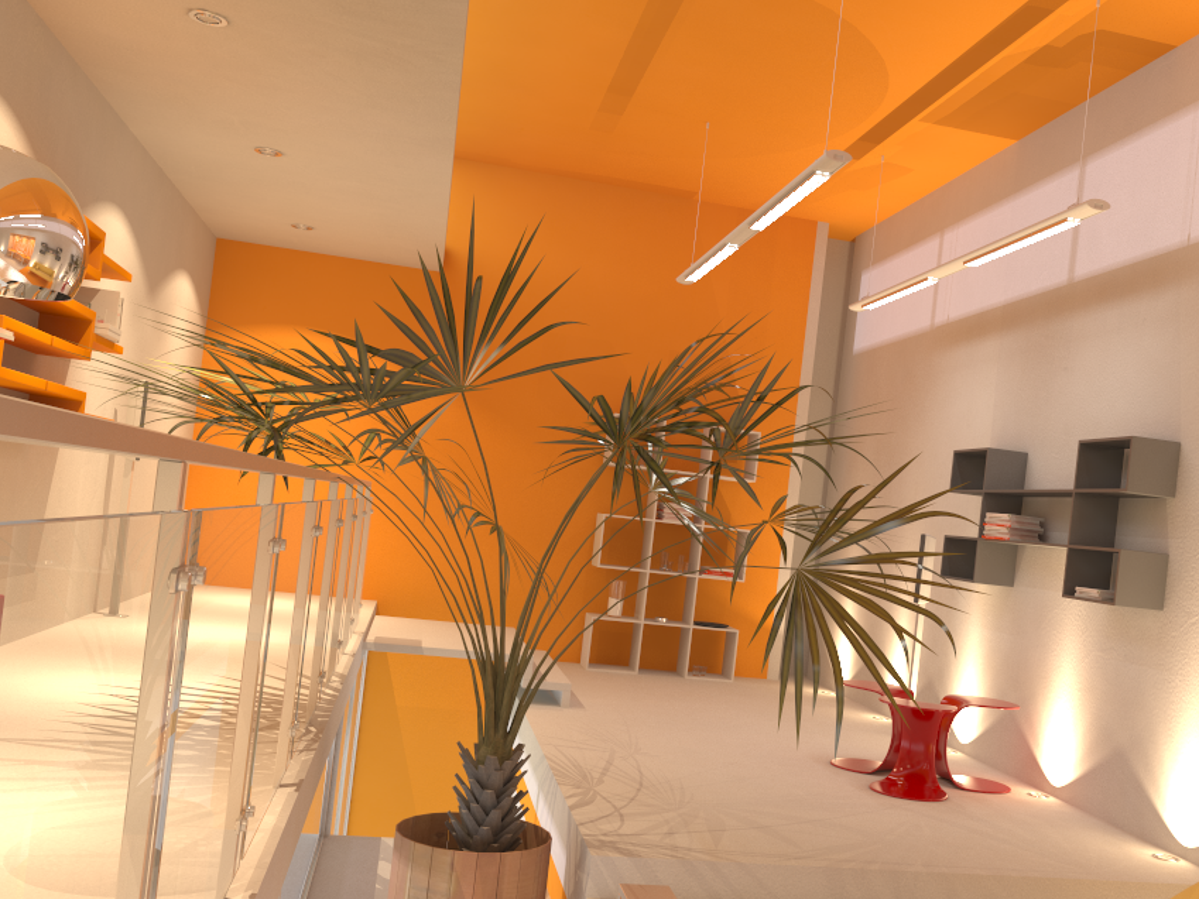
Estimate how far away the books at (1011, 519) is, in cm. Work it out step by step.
Endpoints: (986, 518), (1041, 521)
Real size ~ 31.2 cm
Size in the image = sqrt((1041 - 986)**2 + (521 - 518)**2) = 55 px
Focal length ~ 1250 px
Distance = focal length * real size / size in the image = 1250 * 31.2 / 55 = 709.1 cm
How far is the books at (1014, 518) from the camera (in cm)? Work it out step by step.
Endpoints: (985, 517), (1044, 520)
Real size ~ 33.4 cm
Size in the image = sqrt((1044 - 985)**2 + (520 - 517)**2) = 59 px
Distance = focal length * real size / size in the image = 1250 * 33.4 / 59 = 707.6 cm
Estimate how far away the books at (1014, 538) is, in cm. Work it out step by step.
Endpoints: (984, 538), (1039, 538)
Real size ~ 30.9 cm
Size in the image = 1039 - 984 = 55 px
Distance = focal length * real size / size in the image = 1250 * 30.9 / 55 = 702.3 cm
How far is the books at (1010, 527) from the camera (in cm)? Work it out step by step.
Endpoints: (984, 525), (1042, 529)
Real size ~ 32.7 cm
Size in the image = sqrt((1042 - 984)**2 + (529 - 525)**2) = 58 px
Distance = focal length * real size / size in the image = 1250 * 32.7 / 58 = 704.7 cm
